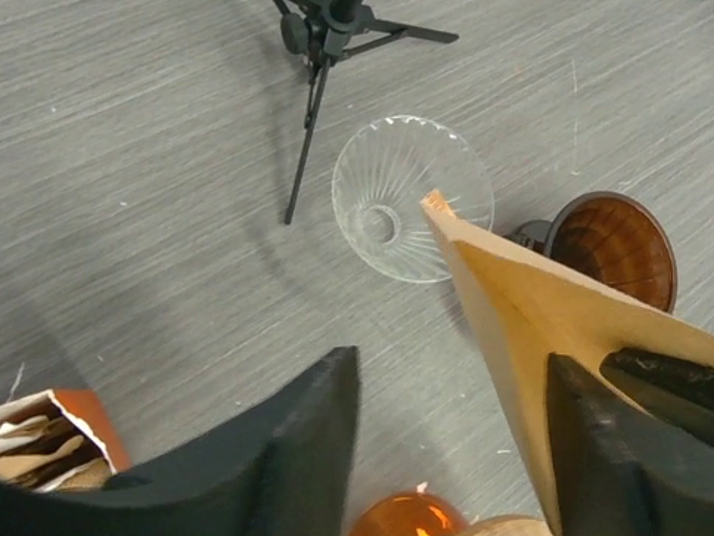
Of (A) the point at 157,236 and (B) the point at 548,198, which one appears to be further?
(B) the point at 548,198

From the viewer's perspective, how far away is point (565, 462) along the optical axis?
106 mm

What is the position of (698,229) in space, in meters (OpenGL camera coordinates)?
(0.295, 0.034, -0.514)

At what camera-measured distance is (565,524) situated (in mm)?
106

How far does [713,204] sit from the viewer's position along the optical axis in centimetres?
52.3

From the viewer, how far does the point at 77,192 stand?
38.8cm

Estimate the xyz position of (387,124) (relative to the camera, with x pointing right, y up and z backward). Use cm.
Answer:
(1.9, 8.1, -36.5)

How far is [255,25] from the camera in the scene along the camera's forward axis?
431 mm

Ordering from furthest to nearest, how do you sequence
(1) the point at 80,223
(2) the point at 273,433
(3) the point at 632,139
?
(3) the point at 632,139 > (1) the point at 80,223 > (2) the point at 273,433

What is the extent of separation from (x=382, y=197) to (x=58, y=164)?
0.185 m

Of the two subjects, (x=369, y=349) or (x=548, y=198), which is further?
(x=548, y=198)

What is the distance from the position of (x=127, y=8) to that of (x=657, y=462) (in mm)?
417

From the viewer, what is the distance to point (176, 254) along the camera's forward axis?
398 millimetres

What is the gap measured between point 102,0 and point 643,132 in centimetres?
40.5

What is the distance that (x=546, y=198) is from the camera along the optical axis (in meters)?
0.475

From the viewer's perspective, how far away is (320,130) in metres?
0.433

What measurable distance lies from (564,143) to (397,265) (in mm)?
177

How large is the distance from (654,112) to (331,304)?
1.075 ft

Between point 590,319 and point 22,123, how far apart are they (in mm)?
357

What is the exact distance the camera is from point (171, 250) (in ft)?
1.303

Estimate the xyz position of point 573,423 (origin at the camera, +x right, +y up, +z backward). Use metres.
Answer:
(0.036, -0.026, -0.101)

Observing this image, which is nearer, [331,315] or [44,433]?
[44,433]

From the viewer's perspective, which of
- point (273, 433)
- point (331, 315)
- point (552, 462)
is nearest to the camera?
point (273, 433)
